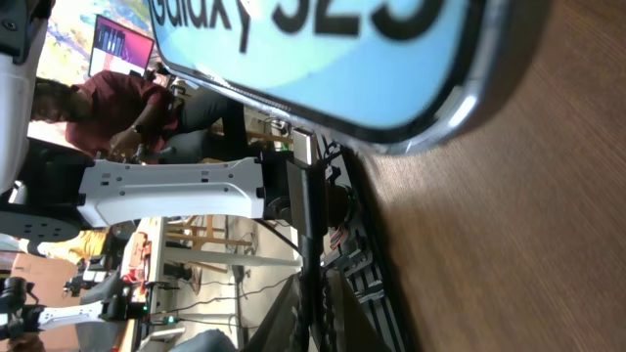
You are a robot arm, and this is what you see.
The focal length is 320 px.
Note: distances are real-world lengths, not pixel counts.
Euclidean distance the point at (497, 316) to the point at (591, 285)	3.2 inches
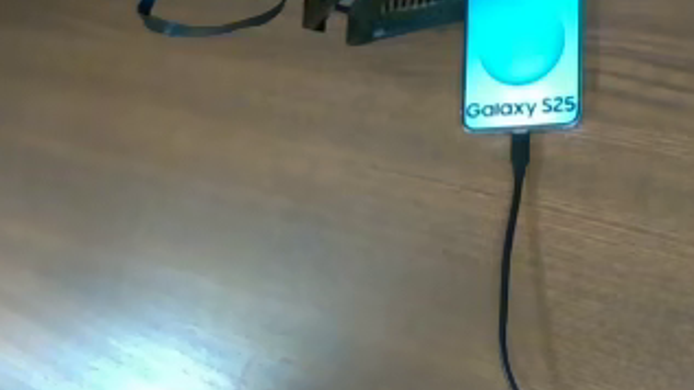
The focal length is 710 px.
Euclidean distance the point at (268, 384) to the point at (384, 369)	3.5 inches
